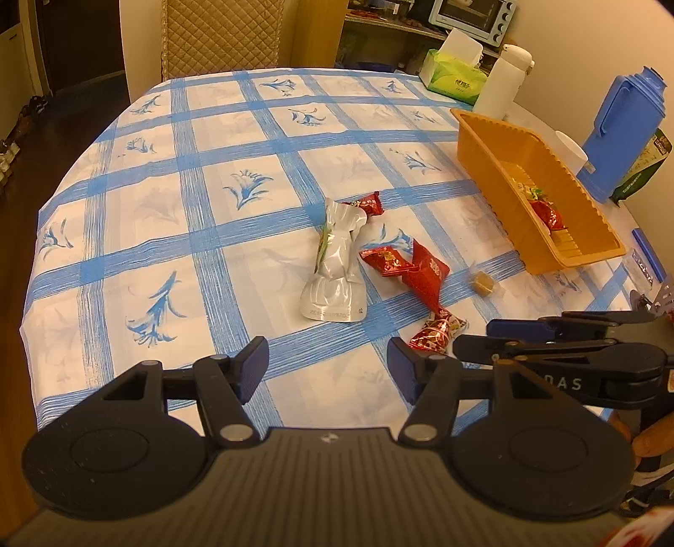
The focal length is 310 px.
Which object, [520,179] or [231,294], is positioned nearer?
[231,294]

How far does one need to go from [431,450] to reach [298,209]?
27.0cm

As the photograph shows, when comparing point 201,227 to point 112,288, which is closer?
point 112,288

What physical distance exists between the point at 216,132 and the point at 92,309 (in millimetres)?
260

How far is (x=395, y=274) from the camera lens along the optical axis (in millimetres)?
251

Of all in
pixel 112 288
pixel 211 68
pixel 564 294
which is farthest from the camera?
pixel 211 68

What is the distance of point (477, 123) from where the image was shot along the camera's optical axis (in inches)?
15.57

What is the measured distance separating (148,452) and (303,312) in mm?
191

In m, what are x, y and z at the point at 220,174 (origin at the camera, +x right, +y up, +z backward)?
(-0.117, 0.099, -0.312)

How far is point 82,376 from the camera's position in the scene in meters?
0.173

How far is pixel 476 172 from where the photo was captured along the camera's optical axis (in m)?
0.378

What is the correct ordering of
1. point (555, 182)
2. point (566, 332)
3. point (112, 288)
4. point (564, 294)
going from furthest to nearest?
point (555, 182) > point (564, 294) > point (112, 288) > point (566, 332)

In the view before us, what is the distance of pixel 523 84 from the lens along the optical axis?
3.473 feet

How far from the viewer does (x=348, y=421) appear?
0.200 meters

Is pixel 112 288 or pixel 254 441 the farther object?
pixel 112 288

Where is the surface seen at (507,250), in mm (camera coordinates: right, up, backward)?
(212, 20, -330)

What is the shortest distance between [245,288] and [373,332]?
4.23 inches

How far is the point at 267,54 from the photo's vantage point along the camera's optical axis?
943mm

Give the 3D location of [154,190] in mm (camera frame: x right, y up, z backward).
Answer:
(-182, 79, -284)

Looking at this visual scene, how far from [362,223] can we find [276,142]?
0.163 metres

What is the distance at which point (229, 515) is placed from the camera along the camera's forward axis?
0.037 metres

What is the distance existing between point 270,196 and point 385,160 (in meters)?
0.162

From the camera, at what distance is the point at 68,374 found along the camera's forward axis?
17.0 centimetres
